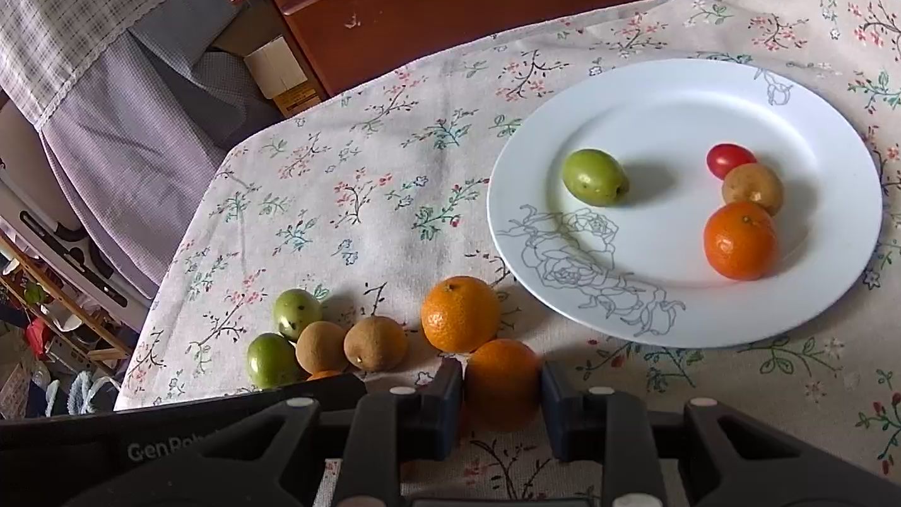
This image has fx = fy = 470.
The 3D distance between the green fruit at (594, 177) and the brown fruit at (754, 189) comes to 3 inches.
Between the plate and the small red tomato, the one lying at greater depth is the plate.
